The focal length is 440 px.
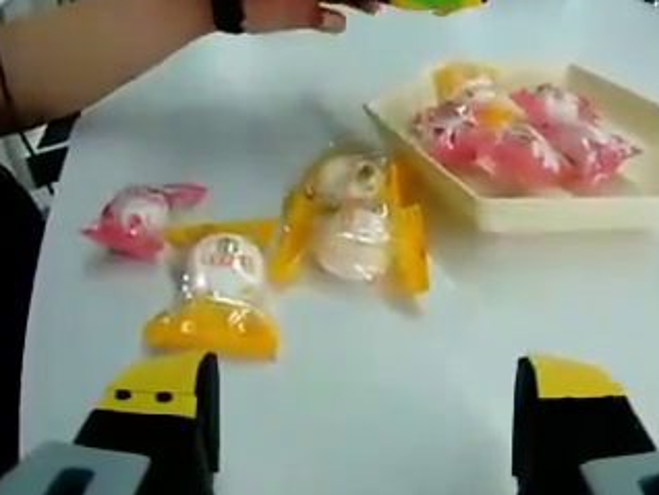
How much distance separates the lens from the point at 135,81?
1.380ft

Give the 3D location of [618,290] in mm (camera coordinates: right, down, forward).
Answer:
(129, 27, 168)

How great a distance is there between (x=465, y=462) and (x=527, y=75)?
0.295 metres

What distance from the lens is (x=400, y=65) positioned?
0.397 metres

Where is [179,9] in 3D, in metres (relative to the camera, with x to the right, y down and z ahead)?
(-0.117, -0.171, 0.278)

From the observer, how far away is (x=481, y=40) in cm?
45.6

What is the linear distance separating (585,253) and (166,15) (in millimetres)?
321

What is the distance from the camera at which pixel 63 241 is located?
8.70 inches

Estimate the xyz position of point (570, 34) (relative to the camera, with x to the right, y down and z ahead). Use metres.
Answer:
(0.334, -0.281, 0.482)

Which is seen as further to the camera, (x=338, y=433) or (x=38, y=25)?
(x=38, y=25)

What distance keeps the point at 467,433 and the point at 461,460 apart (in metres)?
0.010

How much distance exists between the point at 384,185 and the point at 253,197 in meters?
0.077

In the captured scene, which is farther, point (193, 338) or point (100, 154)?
point (100, 154)

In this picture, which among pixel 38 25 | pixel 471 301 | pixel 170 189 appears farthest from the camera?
pixel 38 25

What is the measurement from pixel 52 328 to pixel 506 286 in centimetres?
20.6

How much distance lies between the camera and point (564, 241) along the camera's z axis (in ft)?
0.644

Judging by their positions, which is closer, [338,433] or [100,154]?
[338,433]

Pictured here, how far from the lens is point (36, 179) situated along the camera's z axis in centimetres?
49.7

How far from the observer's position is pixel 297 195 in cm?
21.7

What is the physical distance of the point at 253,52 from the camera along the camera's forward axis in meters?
0.459

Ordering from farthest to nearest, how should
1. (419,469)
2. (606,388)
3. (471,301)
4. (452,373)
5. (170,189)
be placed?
(170,189)
(471,301)
(452,373)
(419,469)
(606,388)

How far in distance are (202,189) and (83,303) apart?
97 millimetres

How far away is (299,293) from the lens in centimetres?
18.9
